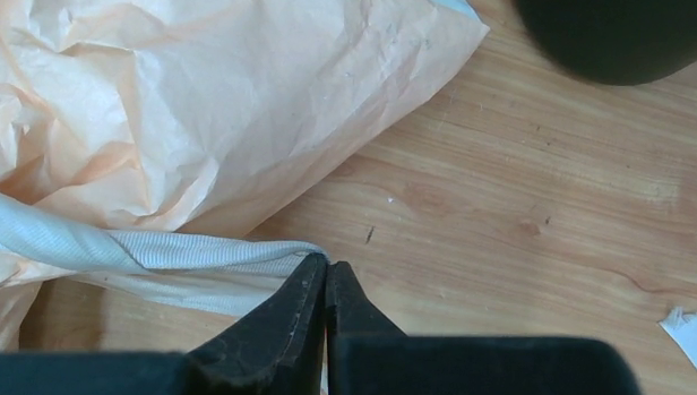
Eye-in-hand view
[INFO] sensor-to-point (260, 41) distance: 6.2 inches
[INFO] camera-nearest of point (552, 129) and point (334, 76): point (334, 76)
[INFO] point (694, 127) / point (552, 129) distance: 2.8 inches
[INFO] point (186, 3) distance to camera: 6.2 inches
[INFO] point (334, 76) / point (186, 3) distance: 2.1 inches
